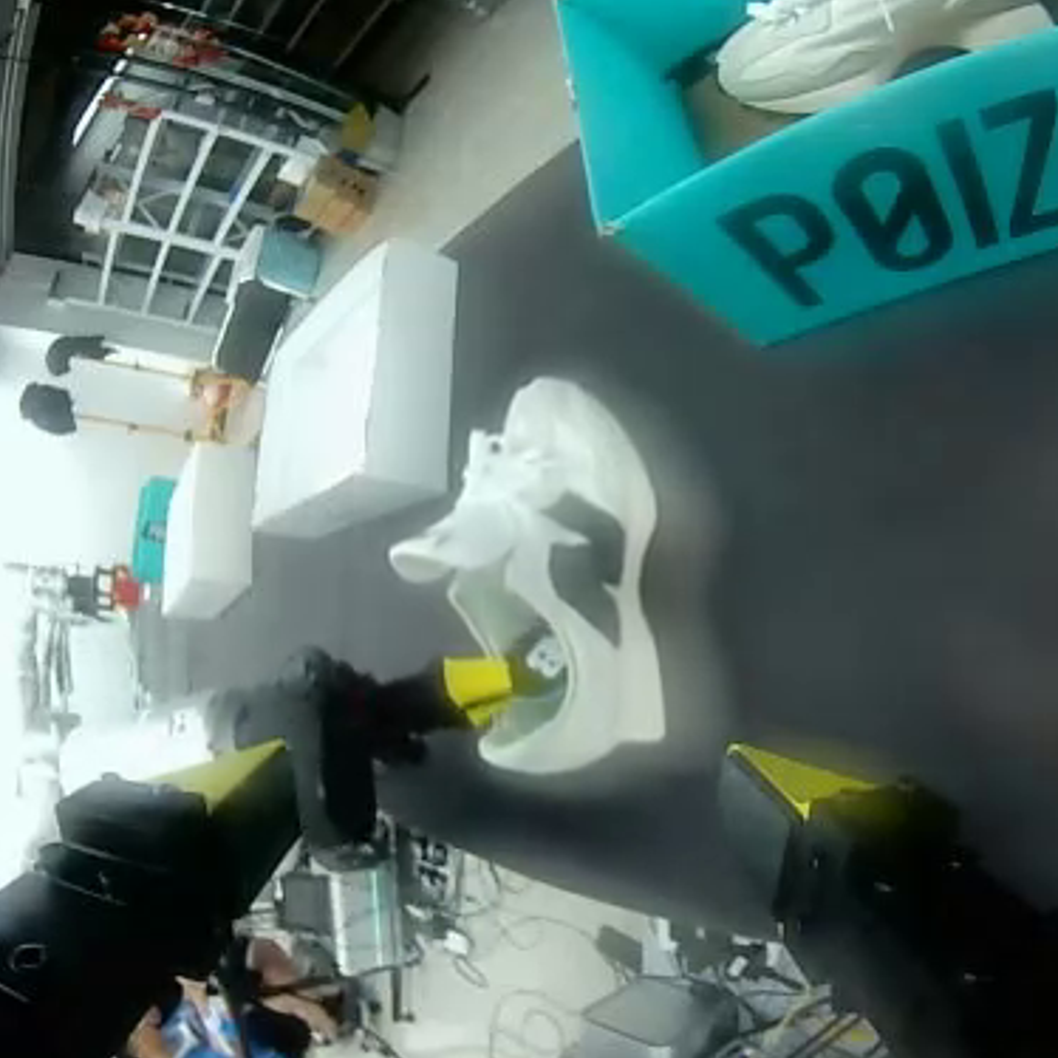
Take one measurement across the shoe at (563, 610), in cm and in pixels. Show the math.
Physical size: about 23.7 cm
Opposite edges: (480, 434), (624, 739)
Size in pixels = sqrt((624 - 480)^2 + (739 - 434)^2) = 337 px
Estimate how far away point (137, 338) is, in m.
3.971
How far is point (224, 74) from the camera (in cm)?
215.7
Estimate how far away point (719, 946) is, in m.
0.878
